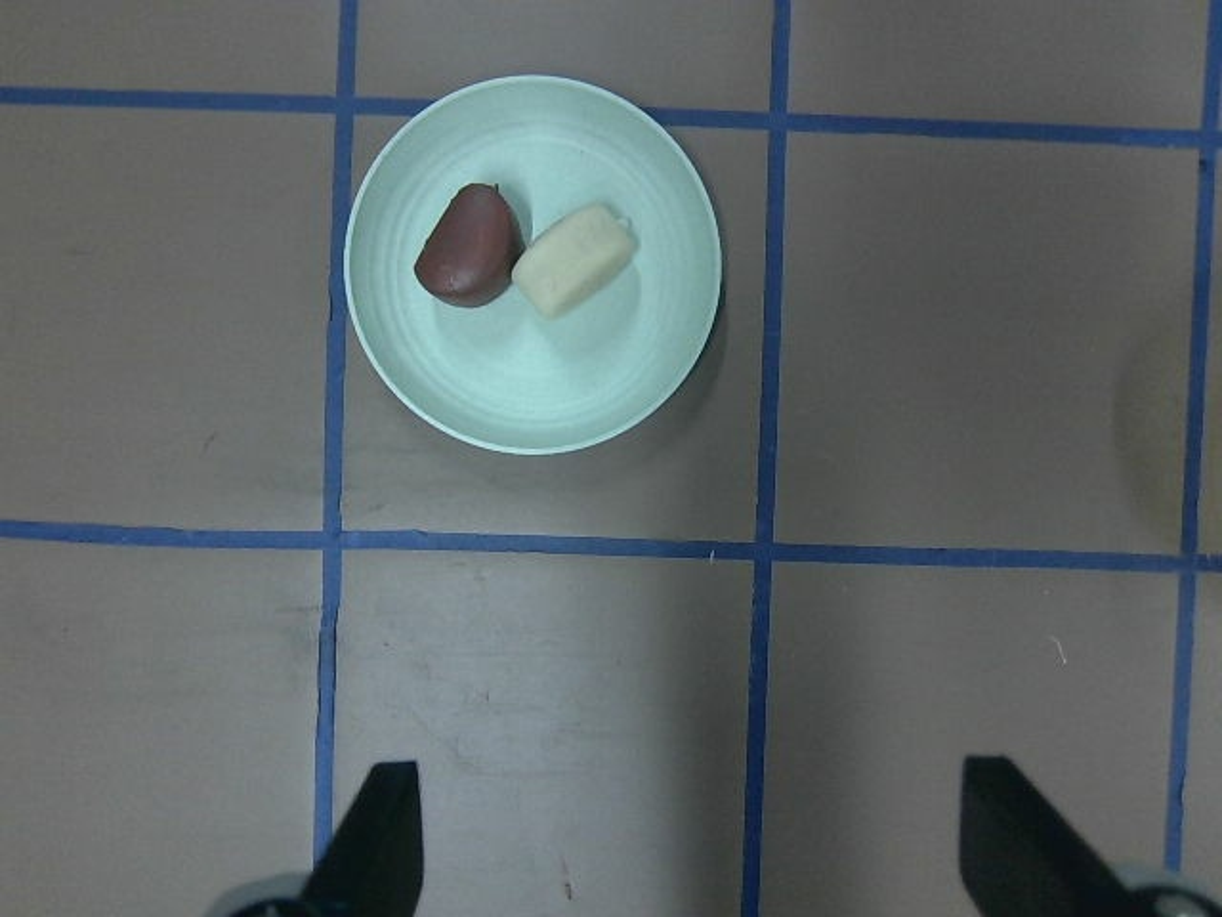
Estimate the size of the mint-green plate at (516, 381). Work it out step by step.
Actual size ≈ 19.9 cm
Edge pixels: (533, 77), (533, 453)
Size in the image = 453 − 77 = 376 px
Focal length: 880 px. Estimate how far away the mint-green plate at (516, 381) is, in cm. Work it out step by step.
Depth = focal length × actual size / size in the image = 880 × 19.9 / 376 = 46.6 cm
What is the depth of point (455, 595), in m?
0.50
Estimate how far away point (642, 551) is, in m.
0.50
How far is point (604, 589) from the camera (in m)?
0.50
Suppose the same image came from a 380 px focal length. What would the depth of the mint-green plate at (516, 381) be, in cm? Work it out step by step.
Depth = focal length × actual size / size in the image = 380 × 19.9 / 376 = 20.1 cm
